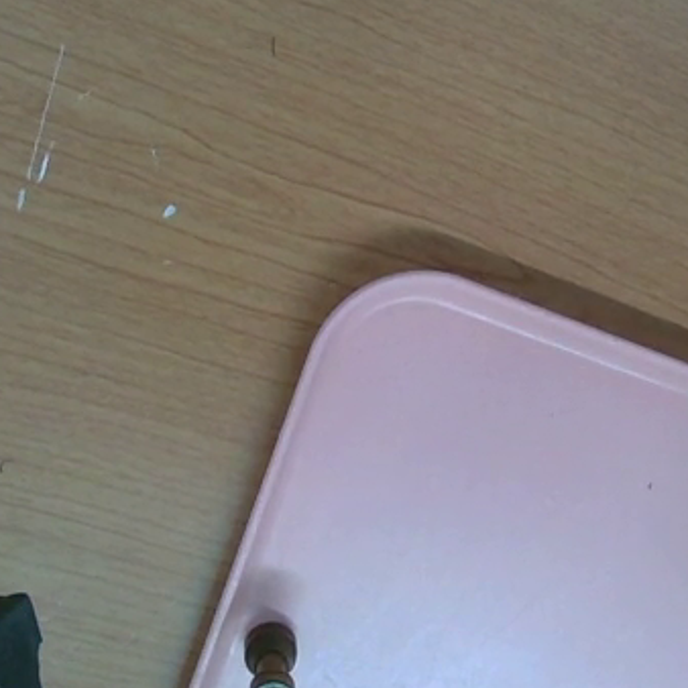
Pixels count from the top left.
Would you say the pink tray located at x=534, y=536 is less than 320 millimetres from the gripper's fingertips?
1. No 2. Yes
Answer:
2
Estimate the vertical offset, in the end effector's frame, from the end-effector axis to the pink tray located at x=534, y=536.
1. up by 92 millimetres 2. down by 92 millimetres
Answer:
2
